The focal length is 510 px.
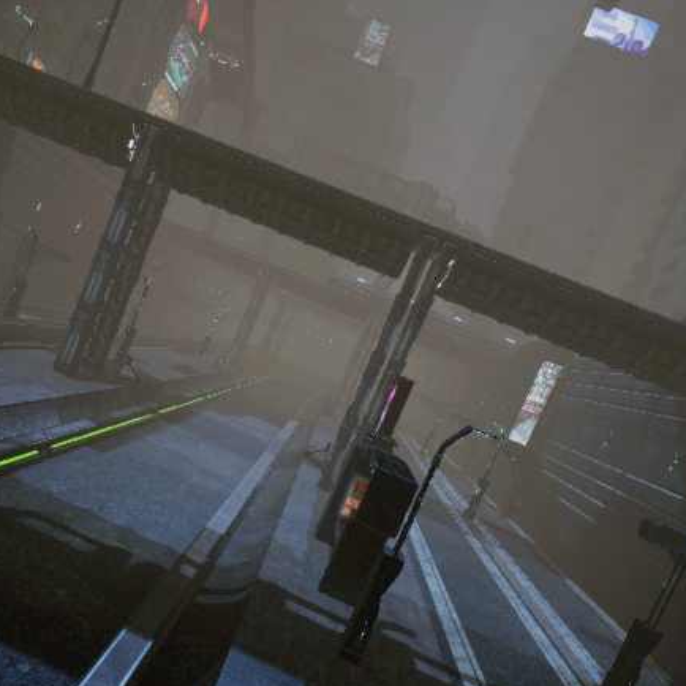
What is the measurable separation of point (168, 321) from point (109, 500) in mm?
58245

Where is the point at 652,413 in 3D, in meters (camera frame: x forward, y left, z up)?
(26.11, -14.89, -3.54)

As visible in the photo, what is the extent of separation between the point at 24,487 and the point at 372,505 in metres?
9.94

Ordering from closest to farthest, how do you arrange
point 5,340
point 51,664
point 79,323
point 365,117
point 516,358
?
point 51,664 → point 79,323 → point 5,340 → point 516,358 → point 365,117

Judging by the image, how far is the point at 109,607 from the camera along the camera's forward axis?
10.3 metres

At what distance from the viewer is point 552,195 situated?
8292 centimetres

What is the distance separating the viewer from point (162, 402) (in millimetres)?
26902

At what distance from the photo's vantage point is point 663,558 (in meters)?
20.9

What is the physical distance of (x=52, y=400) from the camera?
1876 centimetres

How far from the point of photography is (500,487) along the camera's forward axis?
3947cm

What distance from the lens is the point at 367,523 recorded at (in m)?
12.3

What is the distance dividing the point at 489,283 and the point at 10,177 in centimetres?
3078

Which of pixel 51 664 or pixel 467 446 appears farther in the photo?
pixel 467 446

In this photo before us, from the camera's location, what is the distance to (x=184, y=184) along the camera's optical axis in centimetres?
2283

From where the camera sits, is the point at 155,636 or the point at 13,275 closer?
the point at 155,636

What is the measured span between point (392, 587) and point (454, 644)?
2445 millimetres

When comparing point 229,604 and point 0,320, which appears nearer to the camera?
point 229,604

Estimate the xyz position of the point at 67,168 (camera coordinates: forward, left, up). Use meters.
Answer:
(36.88, 20.72, 13.00)

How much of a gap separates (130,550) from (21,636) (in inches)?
170

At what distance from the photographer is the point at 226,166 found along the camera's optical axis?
2199 cm

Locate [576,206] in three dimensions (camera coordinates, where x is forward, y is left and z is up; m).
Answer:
(83.10, -35.17, 20.60)

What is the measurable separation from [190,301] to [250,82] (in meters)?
26.9

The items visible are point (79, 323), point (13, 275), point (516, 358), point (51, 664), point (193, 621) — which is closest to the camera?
point (51, 664)
